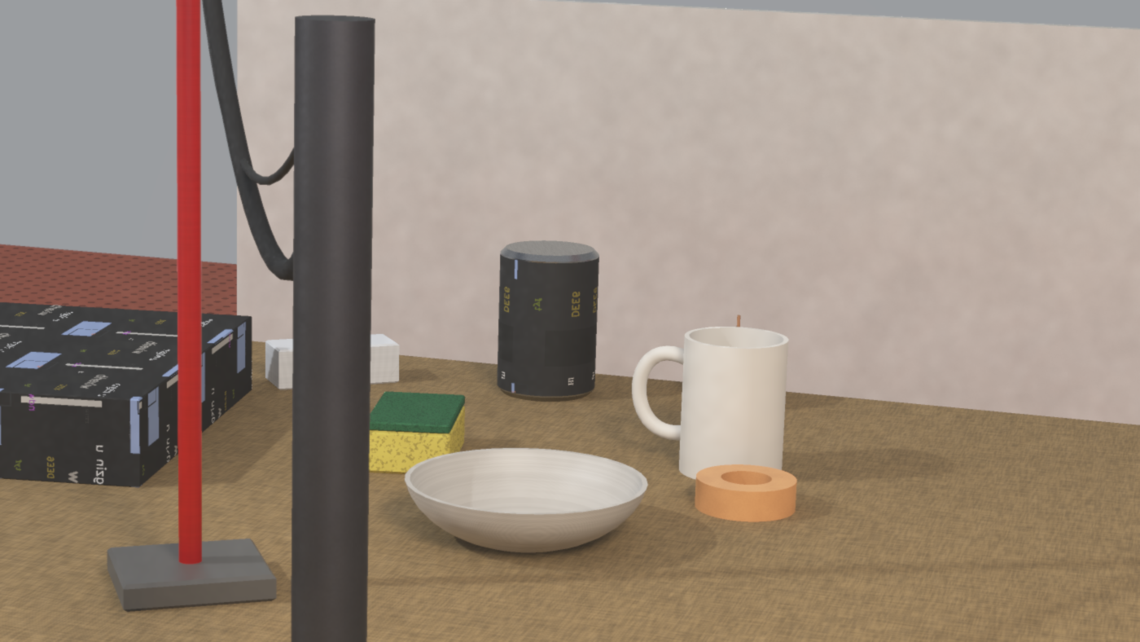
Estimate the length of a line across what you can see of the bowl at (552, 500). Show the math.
Real size ≈ 13.0 cm
Edges: (414, 500), (641, 500)
Size in pixels = 641 - 414 = 227 px
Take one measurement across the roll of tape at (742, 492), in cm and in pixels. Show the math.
Real size ≈ 6.2 cm
Edges: (695, 492), (795, 492)
Size in pixels = 795 - 695 = 100 px
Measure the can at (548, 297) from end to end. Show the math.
Real size ≈ 12.0 cm
Edges: (545, 401), (550, 241)
Size in pixels = sqrt((550 - 545)^2 + (401 - 241)^2) = 160 px
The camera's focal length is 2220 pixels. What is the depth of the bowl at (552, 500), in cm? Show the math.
Depth = focal length * real size / size in pixels = 2220 * 13.0 / 227 = 127.1 cm
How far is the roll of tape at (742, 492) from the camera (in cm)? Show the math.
Depth = focal length * real size / size in pixels = 2220 * 6.2 / 100 = 137.6 cm
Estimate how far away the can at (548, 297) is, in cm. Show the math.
Depth = focal length * real size / size in pixels = 2220 * 12.0 / 160 = 166.5 cm
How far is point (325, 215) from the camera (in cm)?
81.7
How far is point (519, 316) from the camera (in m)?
1.638
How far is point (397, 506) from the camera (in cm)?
137.0
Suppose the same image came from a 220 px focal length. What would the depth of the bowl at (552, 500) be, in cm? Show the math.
Depth = focal length * real size / size in pixels = 220 * 13.0 / 227 = 12.6 cm
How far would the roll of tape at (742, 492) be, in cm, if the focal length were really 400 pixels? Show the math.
Depth = focal length * real size / size in pixels = 400 * 6.2 / 100 = 24.8 cm
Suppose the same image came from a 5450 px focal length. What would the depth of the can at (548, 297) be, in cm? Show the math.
Depth = focal length * real size / size in pixels = 5450 * 12.0 / 160 = 408.8 cm
